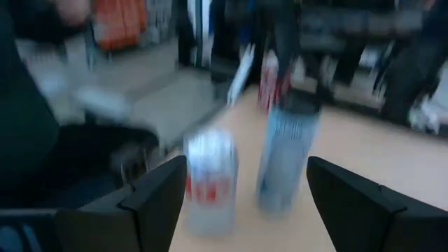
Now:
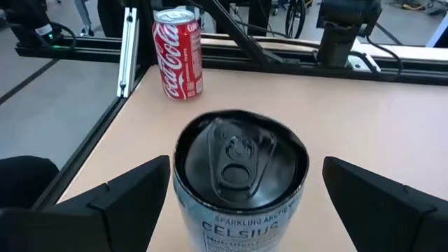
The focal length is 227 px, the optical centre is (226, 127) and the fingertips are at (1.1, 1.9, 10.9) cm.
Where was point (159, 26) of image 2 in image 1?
[267, 65]
